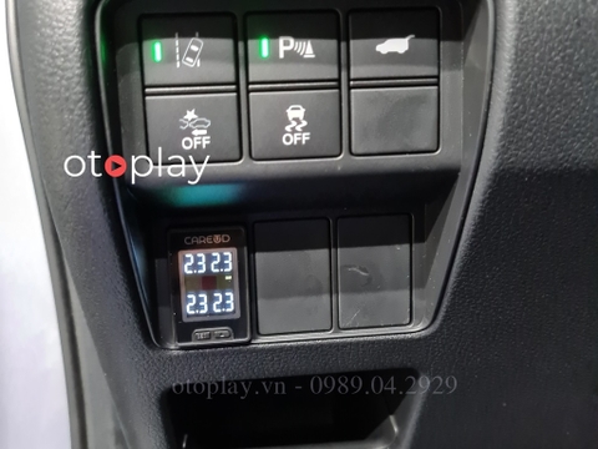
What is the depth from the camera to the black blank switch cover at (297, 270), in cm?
14.8
